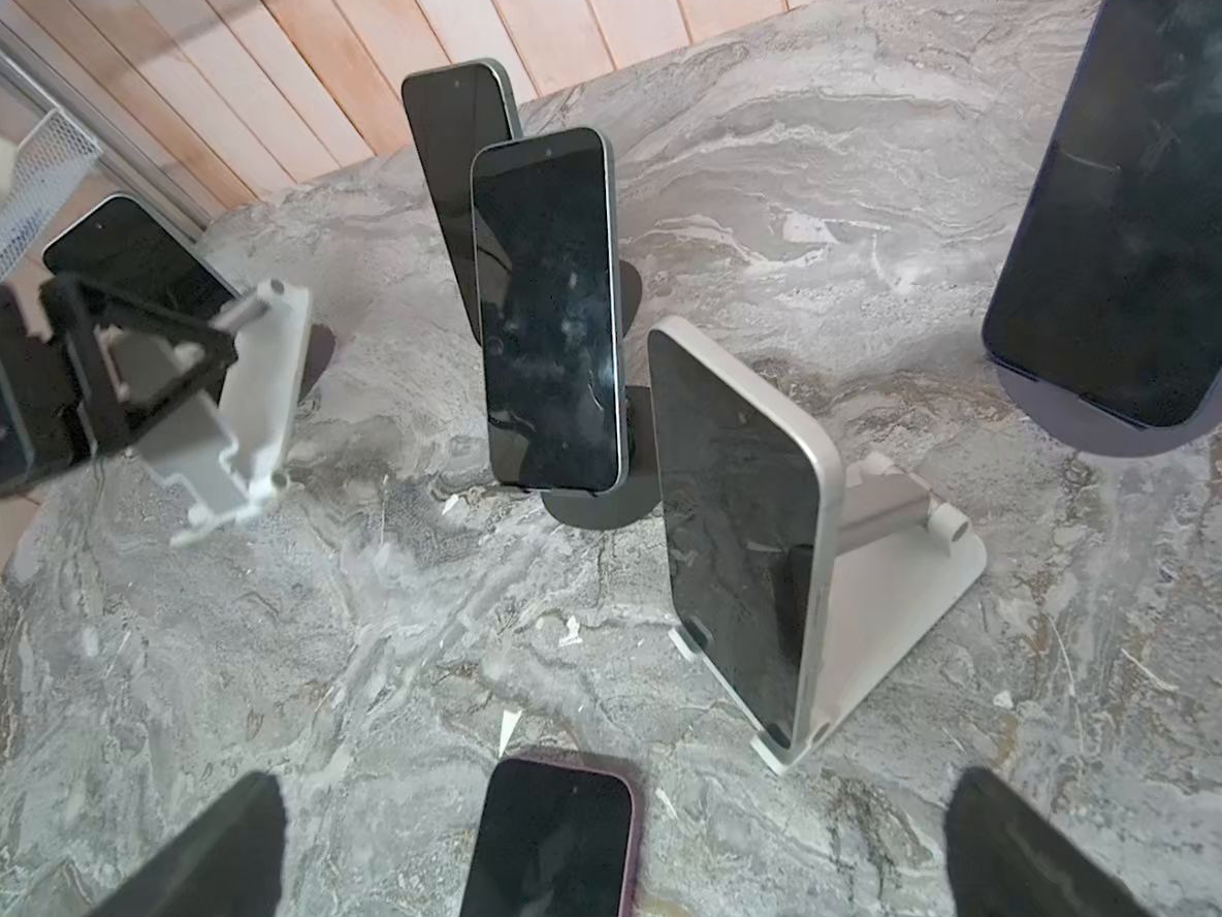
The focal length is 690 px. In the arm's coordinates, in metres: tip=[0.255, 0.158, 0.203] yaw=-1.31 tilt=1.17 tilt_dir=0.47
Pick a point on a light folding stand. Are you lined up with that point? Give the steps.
Light folding stand: at (891, 599)
Going straight down, the gripper lands at: (859, 904)
Error right in the image ≈ 0.033 m
Error up in the image ≈ 0.090 m
Image right, in the arm's axes = (cos(yaw), sin(yaw)) = (cos(-1.31), sin(-1.31)) = (0.258, -0.966)
Image up, in the arm's axes = (-sin(yaw), cos(yaw)) = (0.966, 0.258)
Move = error right * image right + error up * image up = 0.033 * (0.258, -0.966) + 0.090 * (0.966, 0.258) = (0.095, -0.009) m
New position = tip + move = (0.255, 0.158) + (0.095, -0.009) = (0.350, 0.149) m
Distance to move = sqrt(0.095^2 + (-0.009)^2) = 0.095 m
Lined up (within 0.02 m)? 0.095 >= 0.02, so no
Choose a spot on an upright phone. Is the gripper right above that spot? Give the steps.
Upright phone: at (548, 310)
Going straight down, the gripper lands at: (859, 904)
Error right in the image ≈ -0.072 m
Error up in the image ≈ 0.201 m
Image right, in the arm's axes = (cos(yaw), sin(yaw)) = (cos(-1.31), sin(-1.31)) = (0.258, -0.966)
Image up, in the arm's axes = (-sin(yaw), cos(yaw)) = (0.966, 0.258)
Move = error right * image right + error up * image up = -0.072 * (0.258, -0.966) + 0.201 * (0.966, 0.258) = (0.176, 0.121) m
New position = tip + move = (0.255, 0.158) + (0.176, 0.121) = (0.431, 0.279) m
Distance to move = sqrt(0.176^2 + 0.121^2) = 0.214 m
Lined up (within 0.02 m)? 0.214 >= 0.02, so no
